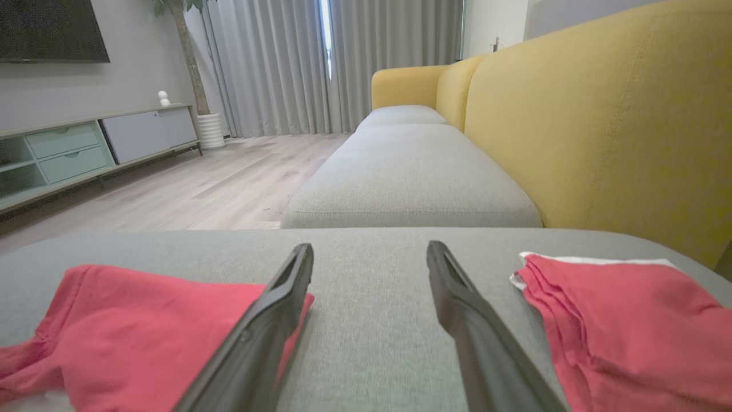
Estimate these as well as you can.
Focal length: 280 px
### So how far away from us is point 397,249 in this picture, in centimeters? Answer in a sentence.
Point 397,249 appears at a camera distance of 35.0 cm.

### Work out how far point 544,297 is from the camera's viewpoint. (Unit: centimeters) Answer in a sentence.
The z-distance from the camera to point 544,297 is 22.3 cm.

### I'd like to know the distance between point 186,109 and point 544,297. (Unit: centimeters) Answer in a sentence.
A string stretched from point 186,109 to point 544,297 would measure 316.9 cm.

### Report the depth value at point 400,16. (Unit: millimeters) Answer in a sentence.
From where the picture was taken, point 400,16 is about 2972 mm away.

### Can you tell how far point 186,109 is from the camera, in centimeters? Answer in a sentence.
In camera coordinates, point 186,109 has a depth of 255.8 cm.

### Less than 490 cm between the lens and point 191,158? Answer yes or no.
Yes.

